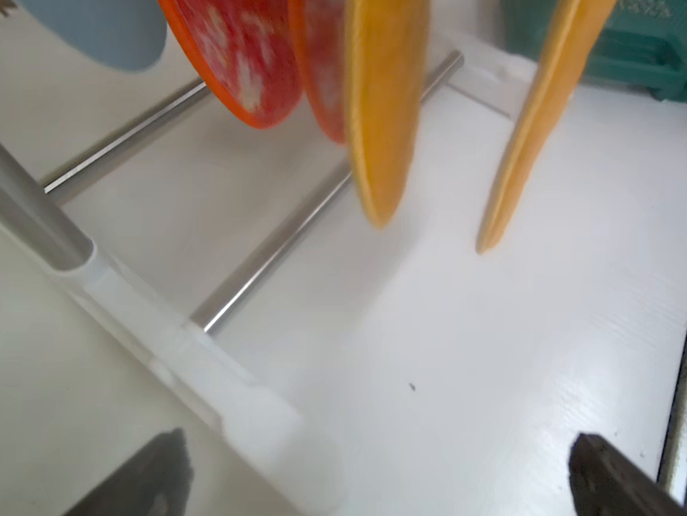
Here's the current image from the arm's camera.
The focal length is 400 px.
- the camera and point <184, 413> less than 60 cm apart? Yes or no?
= yes
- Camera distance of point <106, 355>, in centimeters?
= 27.2
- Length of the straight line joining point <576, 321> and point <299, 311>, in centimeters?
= 20.5
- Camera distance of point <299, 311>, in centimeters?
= 28.7
